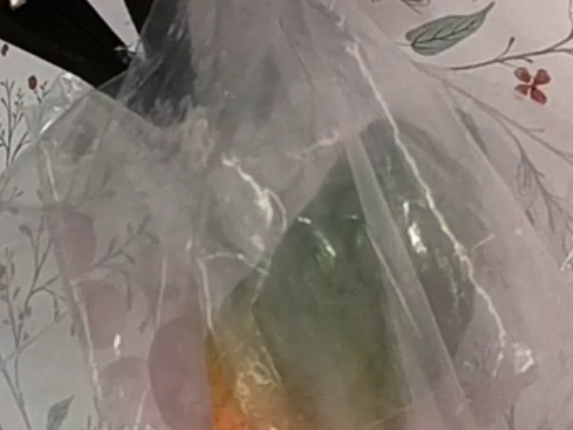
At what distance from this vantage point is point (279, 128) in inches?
7.73

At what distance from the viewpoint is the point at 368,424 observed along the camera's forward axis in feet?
0.55

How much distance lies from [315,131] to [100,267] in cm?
10.3

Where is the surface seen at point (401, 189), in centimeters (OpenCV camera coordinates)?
(3.7, -0.8, 17.9)

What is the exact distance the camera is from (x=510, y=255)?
170mm

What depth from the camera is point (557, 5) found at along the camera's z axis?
0.587ft

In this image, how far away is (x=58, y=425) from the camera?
8.47 inches

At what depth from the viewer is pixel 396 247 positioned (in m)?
0.17

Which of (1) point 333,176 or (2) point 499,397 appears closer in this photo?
(2) point 499,397

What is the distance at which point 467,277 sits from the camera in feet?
0.56

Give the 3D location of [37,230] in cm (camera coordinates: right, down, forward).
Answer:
(-11.1, 0.7, 23.5)

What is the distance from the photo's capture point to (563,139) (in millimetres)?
171

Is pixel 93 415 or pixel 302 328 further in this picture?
pixel 93 415

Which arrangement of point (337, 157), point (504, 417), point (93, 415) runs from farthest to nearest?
point (93, 415)
point (337, 157)
point (504, 417)

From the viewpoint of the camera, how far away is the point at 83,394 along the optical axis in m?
0.21

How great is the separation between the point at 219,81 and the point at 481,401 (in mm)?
144

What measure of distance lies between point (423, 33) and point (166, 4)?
94mm

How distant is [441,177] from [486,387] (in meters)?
0.07

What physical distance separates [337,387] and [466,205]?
0.230 ft

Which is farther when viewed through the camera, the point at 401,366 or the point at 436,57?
the point at 436,57

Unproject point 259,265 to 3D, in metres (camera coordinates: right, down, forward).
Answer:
(-0.009, 0.016, 0.184)

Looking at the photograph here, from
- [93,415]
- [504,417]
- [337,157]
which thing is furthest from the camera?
[93,415]

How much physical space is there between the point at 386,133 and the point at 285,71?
0.04 metres
